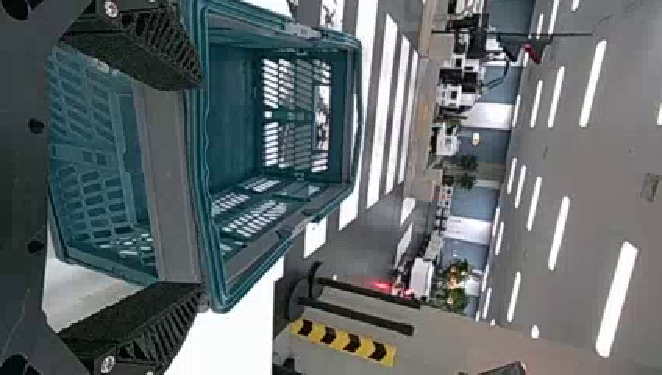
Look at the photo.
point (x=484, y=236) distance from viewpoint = 546.2 in
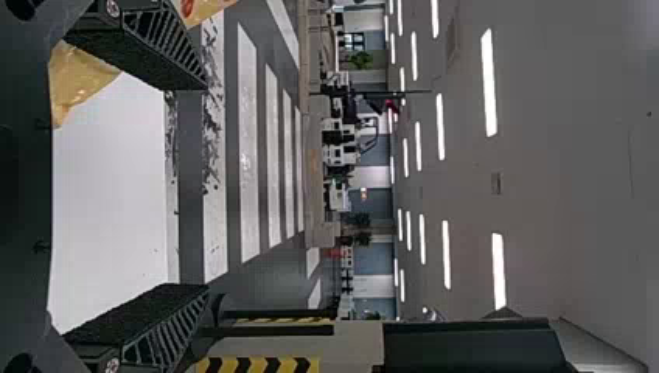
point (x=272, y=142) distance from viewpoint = 169.6 in
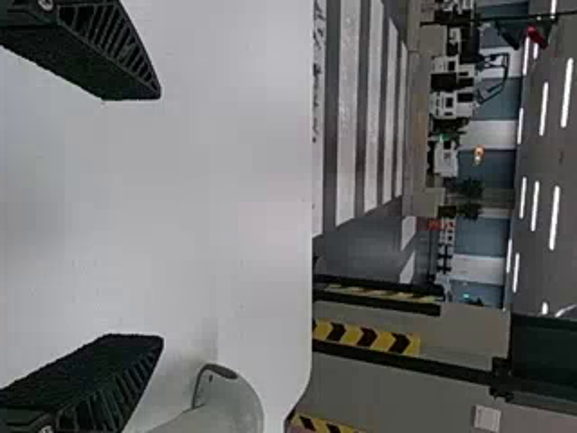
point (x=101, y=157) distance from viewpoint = 10.8 in
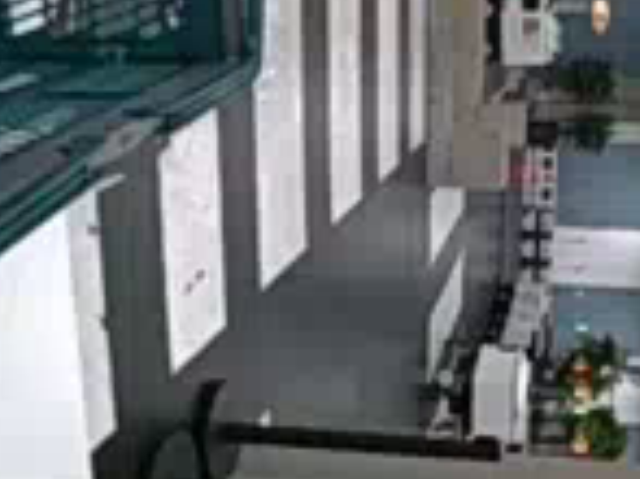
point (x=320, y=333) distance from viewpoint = 163.9 in
